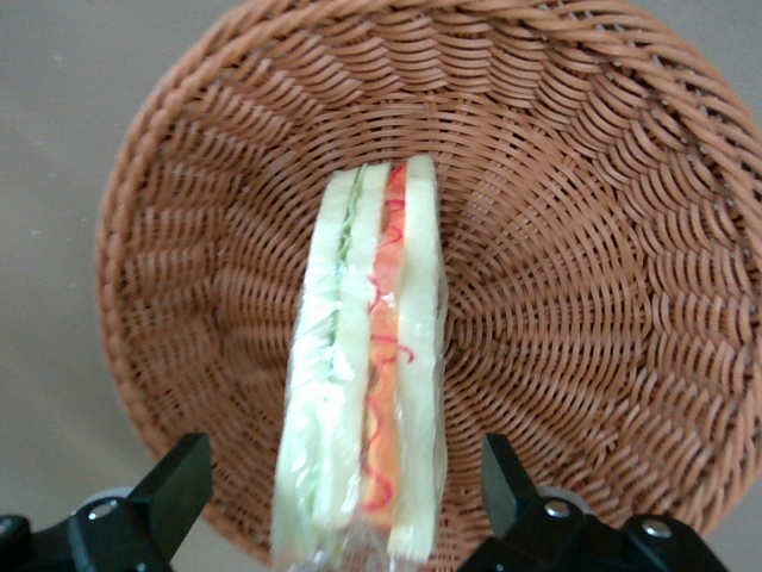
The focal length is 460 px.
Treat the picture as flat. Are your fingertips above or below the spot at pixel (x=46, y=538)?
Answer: above
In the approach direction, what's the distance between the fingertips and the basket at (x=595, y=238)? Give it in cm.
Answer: 5.5
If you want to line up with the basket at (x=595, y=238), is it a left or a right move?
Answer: right
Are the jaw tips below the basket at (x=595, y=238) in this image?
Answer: yes
